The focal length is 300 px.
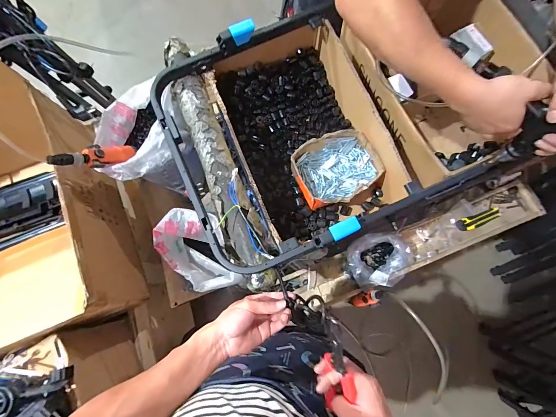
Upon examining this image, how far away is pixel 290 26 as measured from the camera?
702 millimetres

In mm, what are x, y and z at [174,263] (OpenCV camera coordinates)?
(-260, 140, 741)

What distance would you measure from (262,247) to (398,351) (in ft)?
3.543

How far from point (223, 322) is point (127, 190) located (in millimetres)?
693

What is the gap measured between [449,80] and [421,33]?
76 millimetres

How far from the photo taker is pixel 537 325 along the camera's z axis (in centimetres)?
131.7

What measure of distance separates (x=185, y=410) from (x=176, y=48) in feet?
2.425

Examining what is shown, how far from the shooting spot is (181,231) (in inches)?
29.34

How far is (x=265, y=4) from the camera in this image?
6.639ft

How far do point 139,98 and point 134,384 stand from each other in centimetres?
64.4

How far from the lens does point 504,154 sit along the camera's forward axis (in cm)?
53.6

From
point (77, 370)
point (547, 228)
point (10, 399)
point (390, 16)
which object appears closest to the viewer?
point (390, 16)

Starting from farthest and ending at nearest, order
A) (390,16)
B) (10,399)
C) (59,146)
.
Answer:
1. (59,146)
2. (10,399)
3. (390,16)

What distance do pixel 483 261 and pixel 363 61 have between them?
120.7 centimetres

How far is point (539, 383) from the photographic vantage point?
1243 millimetres

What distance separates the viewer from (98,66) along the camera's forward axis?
5.220ft

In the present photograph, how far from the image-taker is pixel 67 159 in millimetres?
597

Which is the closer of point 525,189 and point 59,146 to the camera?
point 59,146

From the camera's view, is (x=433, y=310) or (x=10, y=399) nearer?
(x=10, y=399)

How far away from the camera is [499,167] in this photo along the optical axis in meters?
0.946

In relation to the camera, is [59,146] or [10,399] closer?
[10,399]

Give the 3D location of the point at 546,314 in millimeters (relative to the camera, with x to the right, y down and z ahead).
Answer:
(1205, 477, 1325)

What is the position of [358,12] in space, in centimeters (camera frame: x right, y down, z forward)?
(11.4, -27.8, 42.7)
